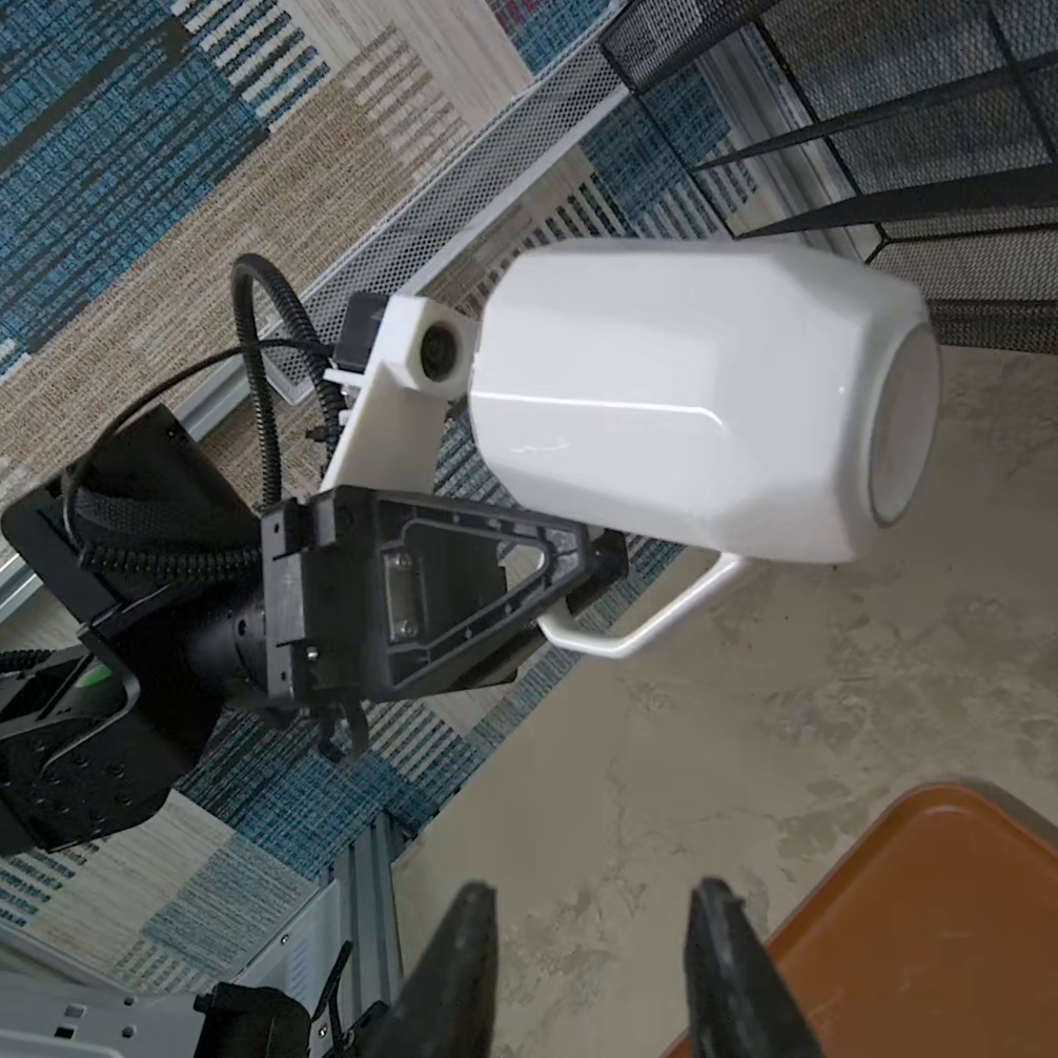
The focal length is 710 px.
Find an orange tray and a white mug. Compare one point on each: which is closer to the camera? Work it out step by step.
Orange tray: at (1006, 1005), depth ~ 30.2 cm
White mug: at (705, 391), depth ~ 16.4 cm
Comparison: 16.4 < 30.2
Answer: white mug
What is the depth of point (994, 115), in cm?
52.4
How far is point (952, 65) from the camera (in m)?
0.52
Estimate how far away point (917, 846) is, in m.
0.37
